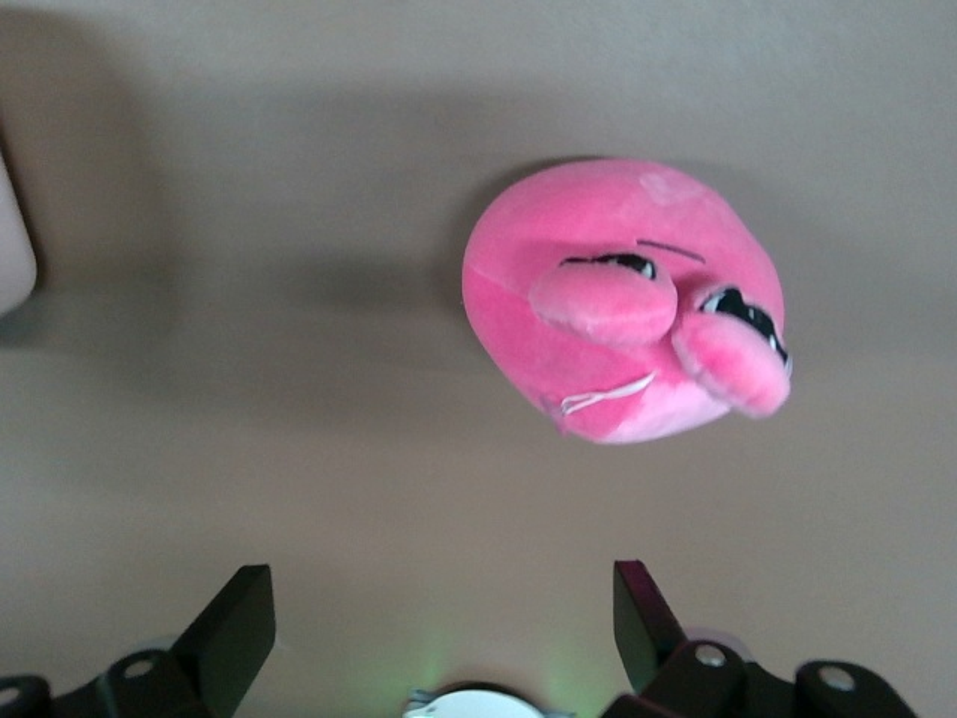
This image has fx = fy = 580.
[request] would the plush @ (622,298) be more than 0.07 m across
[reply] Yep
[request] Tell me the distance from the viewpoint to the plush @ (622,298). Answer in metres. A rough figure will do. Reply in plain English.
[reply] Looking through the camera, the plush @ (622,298) is about 0.22 m away.
